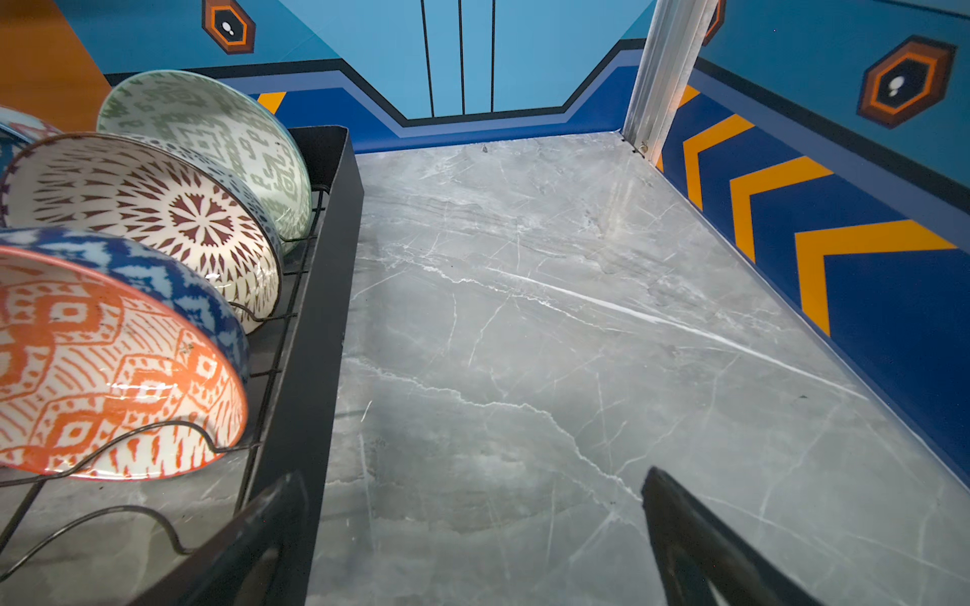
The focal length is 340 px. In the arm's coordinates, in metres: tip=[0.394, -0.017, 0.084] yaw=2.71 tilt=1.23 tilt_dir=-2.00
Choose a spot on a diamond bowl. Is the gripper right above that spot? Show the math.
Diamond bowl: pixel (104, 367)
Going straight down, the gripper lands at: (474, 544)
Offset right in the picture ≈ -0.180 m
Offset up in the picture ≈ 0.065 m
Picture right, in the arm's axes = (cos(yaw), sin(yaw)) = (cos(2.71), sin(2.71)) = (-0.908, 0.418)
Picture up, in the arm's axes = (-sin(yaw), cos(yaw)) = (-0.418, -0.908)
Move = offset right × picture right + offset up × picture up = -0.180 × (-0.908, 0.418) + 0.065 × (-0.418, -0.908) = (0.136, -0.134) m
Goal = tip + move = (0.394, -0.017) + (0.136, -0.134) = (0.530, -0.151) m
Distance to move = √(0.136² + (-0.134)²) = 0.191 m
Lined up (within 0.02 m)? 0.191 ≥ 0.02, so no
